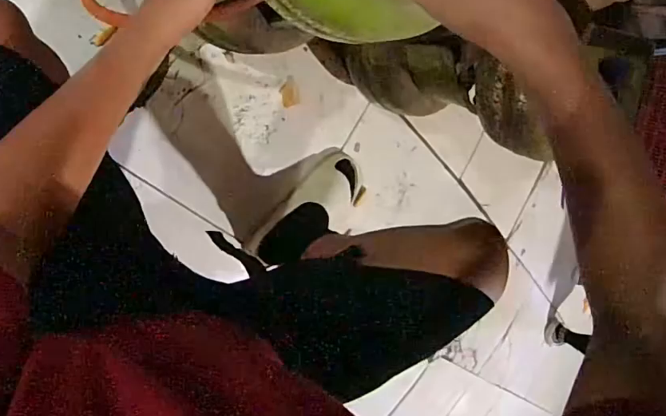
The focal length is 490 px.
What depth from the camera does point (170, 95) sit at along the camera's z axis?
2.491 ft

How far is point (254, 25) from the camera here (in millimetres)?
621

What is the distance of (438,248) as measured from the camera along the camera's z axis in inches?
23.78

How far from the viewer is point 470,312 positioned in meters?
0.58

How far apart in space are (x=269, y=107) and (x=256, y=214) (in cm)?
20.2

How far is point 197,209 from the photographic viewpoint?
832mm

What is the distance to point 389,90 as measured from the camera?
0.83m

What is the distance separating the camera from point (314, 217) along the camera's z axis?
0.92 metres

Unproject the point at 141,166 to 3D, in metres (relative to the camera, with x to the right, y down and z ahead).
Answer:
(-0.305, -0.065, 0.744)

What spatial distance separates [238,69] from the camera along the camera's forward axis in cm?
81.2

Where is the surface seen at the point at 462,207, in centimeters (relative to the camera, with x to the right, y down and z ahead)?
(35.9, 1.1, 132.3)

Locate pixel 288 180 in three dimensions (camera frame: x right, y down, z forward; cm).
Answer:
(-8.5, -5.2, 93.6)

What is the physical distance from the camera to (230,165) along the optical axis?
0.86 meters
